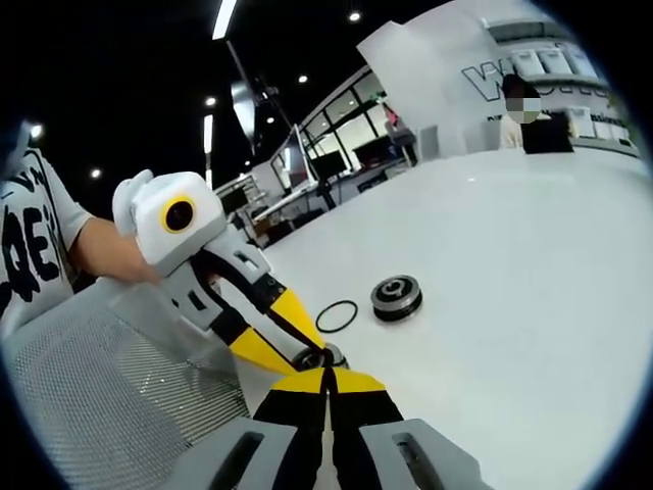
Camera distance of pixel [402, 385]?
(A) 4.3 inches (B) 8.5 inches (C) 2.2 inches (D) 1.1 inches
(A) 4.3 inches
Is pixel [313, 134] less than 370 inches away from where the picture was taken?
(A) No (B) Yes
(B) Yes
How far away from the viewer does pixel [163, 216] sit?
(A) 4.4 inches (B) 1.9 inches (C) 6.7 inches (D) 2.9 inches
(A) 4.4 inches
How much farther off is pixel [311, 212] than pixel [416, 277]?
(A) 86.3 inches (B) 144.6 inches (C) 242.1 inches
(A) 86.3 inches
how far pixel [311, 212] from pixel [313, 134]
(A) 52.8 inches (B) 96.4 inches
(B) 96.4 inches
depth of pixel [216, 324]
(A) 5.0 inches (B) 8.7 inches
(A) 5.0 inches
